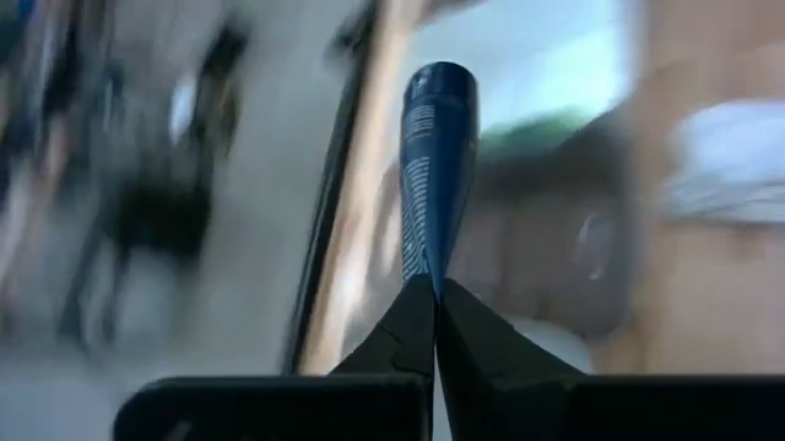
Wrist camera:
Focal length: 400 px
Find the true width of the dark blue tube @ 432,172. (in centimetres) Reply in plain English. In reality, the dark blue tube @ 432,172 is 2.0 centimeters wide.
Need depth of the dark blue tube @ 432,172 from the camera. (in centimetres) Reply in plain English. The dark blue tube @ 432,172 sits 11.5 centimeters from the camera.
